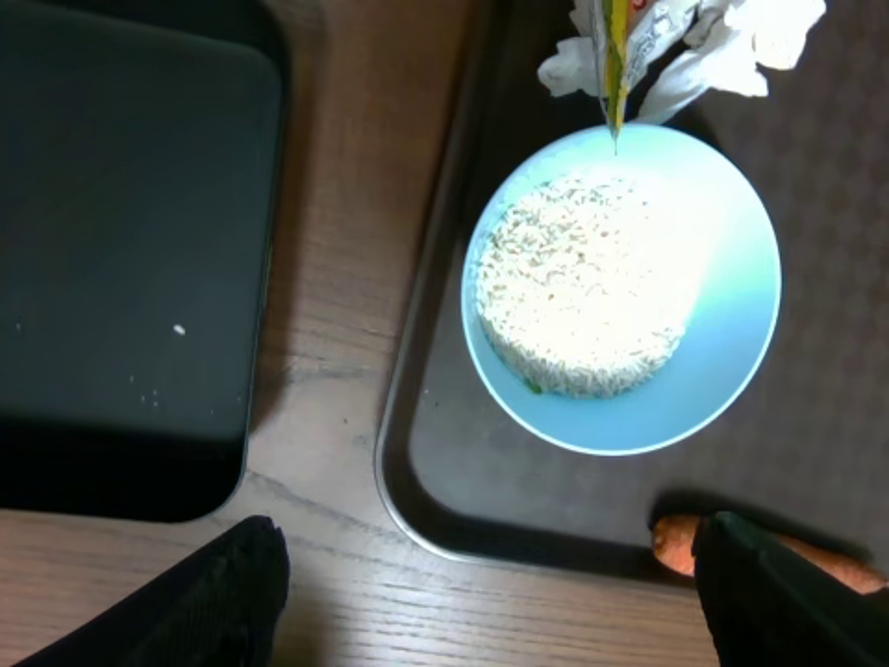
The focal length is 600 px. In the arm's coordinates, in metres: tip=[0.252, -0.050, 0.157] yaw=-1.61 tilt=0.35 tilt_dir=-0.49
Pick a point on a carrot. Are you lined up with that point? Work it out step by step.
Carrot: at (676, 527)
Spot straight below the gripper: (423, 357)
Gap right in the picture: about 0.114 m
Gap up in the picture: about -0.080 m
Picture right, in the arm's axes = (cos(yaw), sin(yaw)) = (cos(-1.61), sin(-1.61)) = (-0.039, -0.999)
Picture up, in the arm's axes = (-sin(yaw), cos(yaw)) = (0.999, -0.039)
Move = gap right * picture right + gap up * picture up = 0.114 * (-0.039, -0.999) + (-0.080) * (0.999, -0.039) = (-0.084, -0.111) m
New position = tip + move = (0.252, -0.050) + (-0.084, -0.111) = (0.168, -0.161) m
Distance to move = sqrt((-0.084)^2 + (-0.111)^2) = 0.139 m
Lined up (within 0.02 m)? 0.139 >= 0.02, so no
